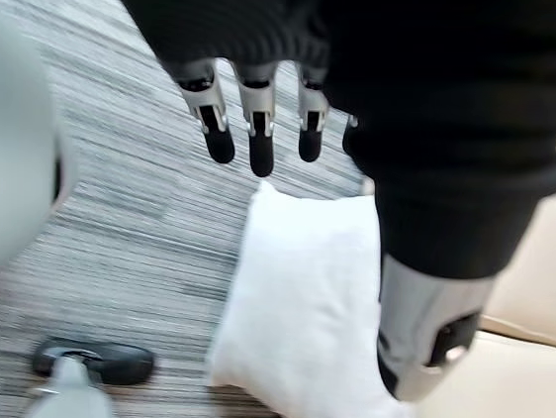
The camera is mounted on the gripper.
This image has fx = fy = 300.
Find the real distance, not the image one, between the spot at pixel (x=470, y=254) and the grey cushion at (x=306, y=309). In cm, please. Roughly is fine. Use a full sentence.
Answer:
The spot at pixel (x=470, y=254) and the grey cushion at (x=306, y=309) sit about 37 cm from each other.
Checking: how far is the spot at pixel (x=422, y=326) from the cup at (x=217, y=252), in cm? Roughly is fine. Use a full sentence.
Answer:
I'd need a view that shows the cup, and this one doesn't.
Taking 20 cm as the threshold, is the spot at pixel (x=168, y=52) beyond it from the camera?
Answer:
No
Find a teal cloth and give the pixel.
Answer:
I can't see the teal cloth here.
